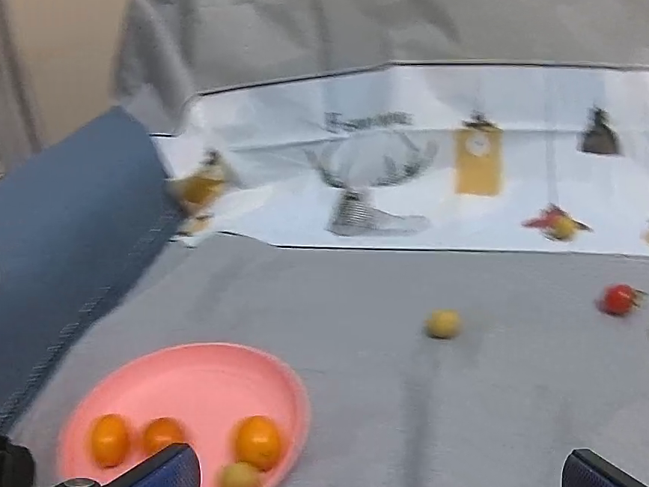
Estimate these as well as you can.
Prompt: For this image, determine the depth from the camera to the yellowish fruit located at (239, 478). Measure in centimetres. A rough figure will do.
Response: Approximately 36 cm.

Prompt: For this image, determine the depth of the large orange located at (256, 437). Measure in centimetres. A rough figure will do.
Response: Approximately 38 cm.

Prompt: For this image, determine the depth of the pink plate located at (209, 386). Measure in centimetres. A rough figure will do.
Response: Approximately 46 cm.

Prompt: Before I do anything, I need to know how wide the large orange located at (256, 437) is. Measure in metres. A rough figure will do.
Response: About 0.03 m.

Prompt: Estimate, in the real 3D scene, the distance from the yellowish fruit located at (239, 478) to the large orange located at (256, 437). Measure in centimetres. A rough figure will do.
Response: It comes to 3 cm.

